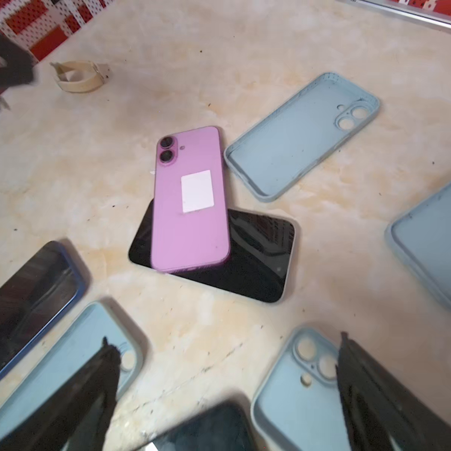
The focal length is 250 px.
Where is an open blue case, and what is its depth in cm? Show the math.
Pixel: (299, 136)
Edges: (242, 181), (357, 86)
Span in the image = √((357 - 242)² + (181 - 86)²) = 149 px
Real span ≈ 15.3 cm
Depth = focal length · real span / span in the image = 250 · 15.3 / 149 = 25.7 cm
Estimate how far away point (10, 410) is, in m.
0.212
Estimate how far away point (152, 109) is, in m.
0.318
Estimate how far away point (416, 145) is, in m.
0.231
